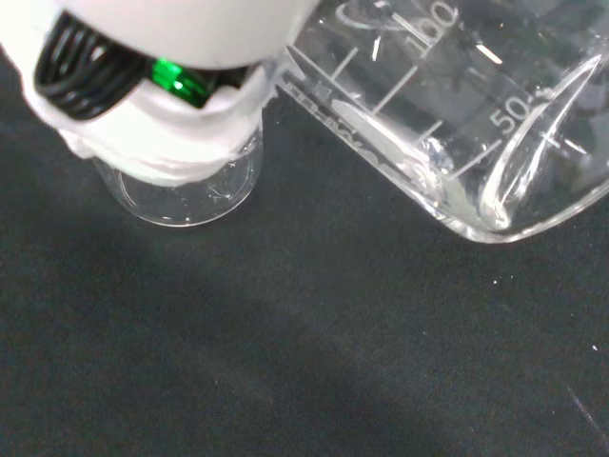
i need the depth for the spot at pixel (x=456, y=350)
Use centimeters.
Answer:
21.3
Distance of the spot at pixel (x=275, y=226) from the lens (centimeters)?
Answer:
23.1
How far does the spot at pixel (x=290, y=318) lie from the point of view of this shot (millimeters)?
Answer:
214
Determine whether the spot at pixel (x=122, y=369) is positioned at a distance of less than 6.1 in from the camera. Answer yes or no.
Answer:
no
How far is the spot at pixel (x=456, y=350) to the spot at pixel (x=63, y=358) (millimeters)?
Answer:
139
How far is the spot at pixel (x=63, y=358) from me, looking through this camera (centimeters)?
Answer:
20.3
